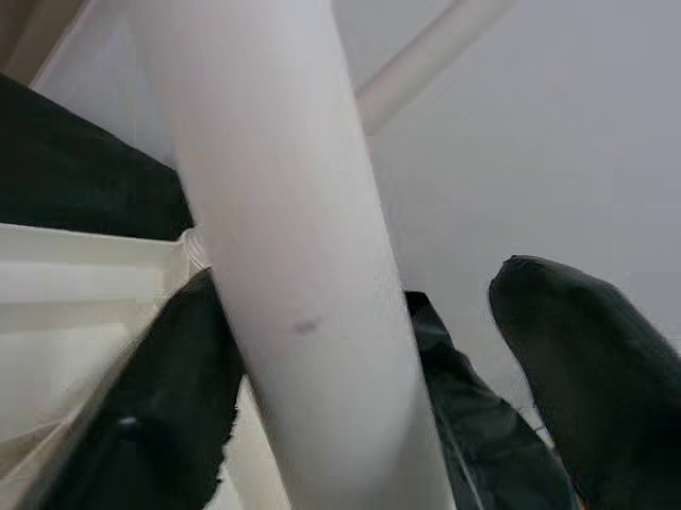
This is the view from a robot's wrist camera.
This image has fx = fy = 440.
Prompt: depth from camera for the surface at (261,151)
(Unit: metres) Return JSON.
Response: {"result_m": 0.064}

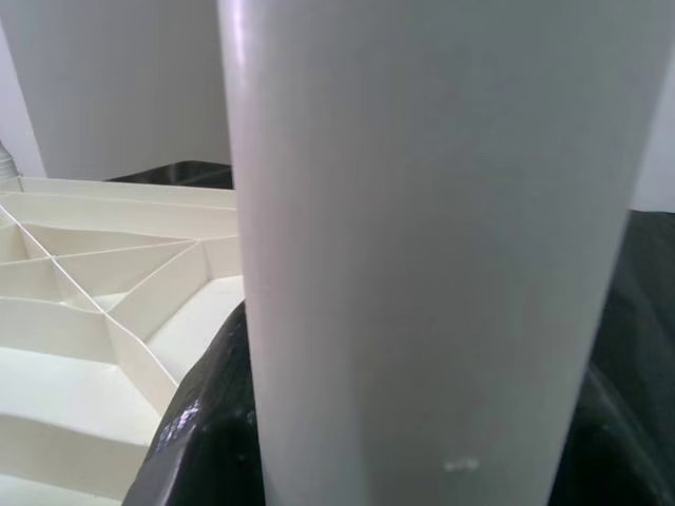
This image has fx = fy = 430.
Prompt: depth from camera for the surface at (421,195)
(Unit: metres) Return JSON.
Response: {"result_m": 0.044}

